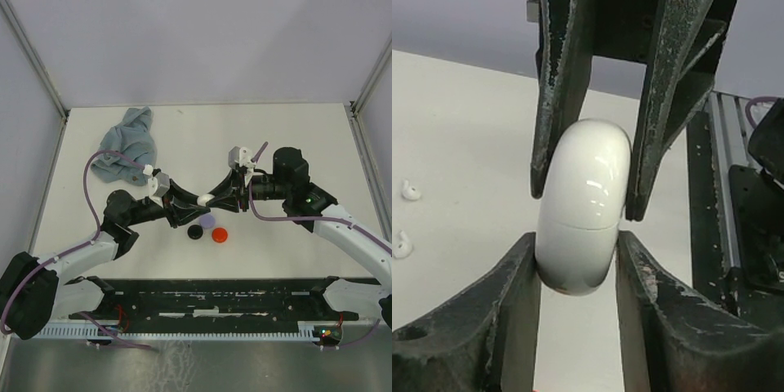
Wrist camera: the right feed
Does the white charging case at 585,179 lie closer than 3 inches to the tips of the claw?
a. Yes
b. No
a
